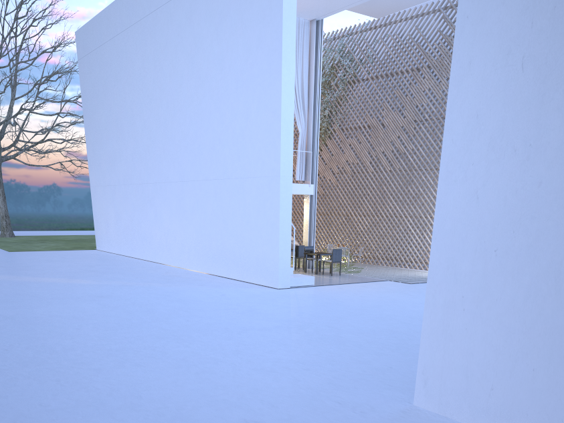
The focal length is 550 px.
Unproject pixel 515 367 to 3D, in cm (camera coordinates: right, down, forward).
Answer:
(107, 68, 245)

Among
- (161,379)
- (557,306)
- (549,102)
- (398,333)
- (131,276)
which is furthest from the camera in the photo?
(131,276)

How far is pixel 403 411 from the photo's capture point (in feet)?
9.21

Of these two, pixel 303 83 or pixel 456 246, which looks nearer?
pixel 456 246

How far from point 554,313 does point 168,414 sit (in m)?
1.88

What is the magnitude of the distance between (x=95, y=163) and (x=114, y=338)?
947 cm

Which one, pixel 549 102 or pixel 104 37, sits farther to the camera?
pixel 104 37

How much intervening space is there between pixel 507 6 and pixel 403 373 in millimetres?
1990

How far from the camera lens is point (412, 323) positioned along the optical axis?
5.32 m

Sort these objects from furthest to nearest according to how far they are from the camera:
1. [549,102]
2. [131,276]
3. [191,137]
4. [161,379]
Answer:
[191,137] > [131,276] > [161,379] > [549,102]

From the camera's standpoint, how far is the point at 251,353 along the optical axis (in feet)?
13.2

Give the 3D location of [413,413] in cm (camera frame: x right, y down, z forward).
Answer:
(71, 102, 278)

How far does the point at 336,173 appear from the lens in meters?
12.2

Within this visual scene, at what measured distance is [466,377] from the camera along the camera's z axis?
266 cm

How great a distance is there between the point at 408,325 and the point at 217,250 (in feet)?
14.1

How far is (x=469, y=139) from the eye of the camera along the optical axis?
2.79m

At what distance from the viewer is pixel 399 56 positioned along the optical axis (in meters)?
11.1

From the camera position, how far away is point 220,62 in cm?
869

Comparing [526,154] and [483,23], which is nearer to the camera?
[526,154]

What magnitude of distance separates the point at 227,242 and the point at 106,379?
535 centimetres

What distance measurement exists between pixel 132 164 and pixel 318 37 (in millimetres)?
4052

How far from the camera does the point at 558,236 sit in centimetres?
238

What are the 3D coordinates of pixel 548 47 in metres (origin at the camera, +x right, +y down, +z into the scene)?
(1.04, -0.59, 2.53)
